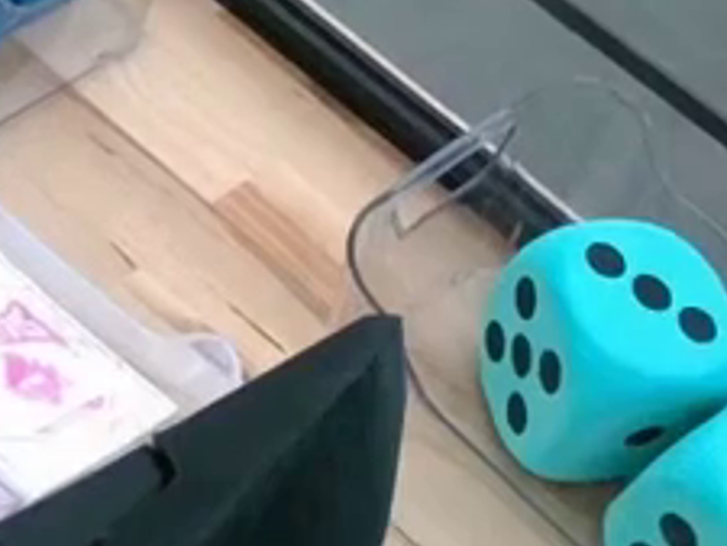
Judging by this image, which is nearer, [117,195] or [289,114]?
[117,195]

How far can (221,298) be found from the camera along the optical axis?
44.7 cm

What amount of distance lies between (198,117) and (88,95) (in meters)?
0.047

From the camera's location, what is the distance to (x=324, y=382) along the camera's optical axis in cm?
9.1

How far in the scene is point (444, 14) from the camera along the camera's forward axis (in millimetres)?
2012

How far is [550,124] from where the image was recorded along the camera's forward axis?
465 mm

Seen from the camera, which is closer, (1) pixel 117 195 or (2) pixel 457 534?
(2) pixel 457 534

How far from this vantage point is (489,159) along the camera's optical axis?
1.637 feet

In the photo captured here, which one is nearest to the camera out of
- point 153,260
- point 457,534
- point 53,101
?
point 457,534

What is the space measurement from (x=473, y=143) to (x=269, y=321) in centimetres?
12.7

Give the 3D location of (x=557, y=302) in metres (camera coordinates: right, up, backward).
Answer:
(0.073, -0.011, -0.389)

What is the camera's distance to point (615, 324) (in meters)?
0.381

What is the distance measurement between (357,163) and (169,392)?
17.4 cm

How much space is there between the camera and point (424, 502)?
0.416m

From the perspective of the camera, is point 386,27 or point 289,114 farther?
point 386,27

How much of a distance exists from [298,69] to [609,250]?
206mm

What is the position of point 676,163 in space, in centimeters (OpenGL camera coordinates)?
(59.8, 20.8, -194.0)

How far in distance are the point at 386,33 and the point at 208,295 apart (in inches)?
60.96

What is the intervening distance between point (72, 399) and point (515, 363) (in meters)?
0.162

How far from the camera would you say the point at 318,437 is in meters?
0.084

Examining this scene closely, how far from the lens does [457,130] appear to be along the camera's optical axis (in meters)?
0.518

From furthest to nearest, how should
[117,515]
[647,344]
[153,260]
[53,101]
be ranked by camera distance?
[53,101], [153,260], [647,344], [117,515]

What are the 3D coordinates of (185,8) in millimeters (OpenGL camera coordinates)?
(-86, 132, -540)
